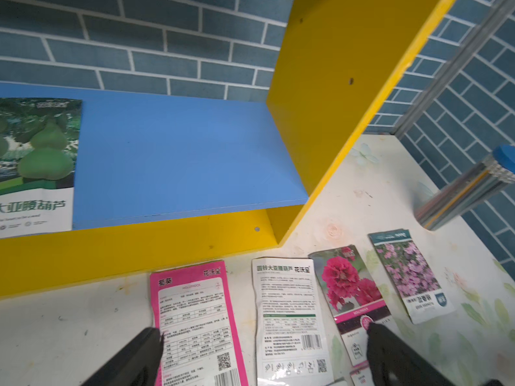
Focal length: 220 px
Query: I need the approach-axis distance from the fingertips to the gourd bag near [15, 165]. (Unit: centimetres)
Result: In the gripper's forward direction, the gap from the tips to the gourd bag near [15, 165] measures 13.9 centimeters.
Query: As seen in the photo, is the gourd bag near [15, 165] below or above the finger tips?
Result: In the photo, the gourd bag near [15, 165] is above the finger tips.
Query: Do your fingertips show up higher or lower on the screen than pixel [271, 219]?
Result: In the photo, the fingertips appear lower than pixel [271, 219].
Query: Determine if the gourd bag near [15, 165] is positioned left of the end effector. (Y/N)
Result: Y
